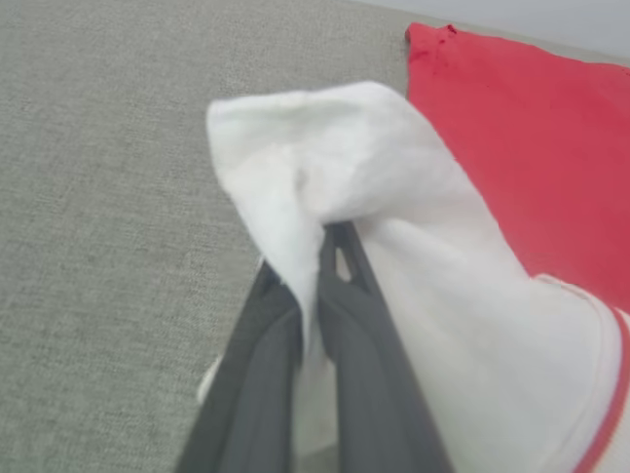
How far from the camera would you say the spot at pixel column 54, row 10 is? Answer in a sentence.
It's about 318 millimetres away.
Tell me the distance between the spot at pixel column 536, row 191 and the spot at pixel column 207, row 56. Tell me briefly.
Somewhere around 214 millimetres.
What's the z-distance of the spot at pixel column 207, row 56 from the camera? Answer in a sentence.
I'd say 296 millimetres.
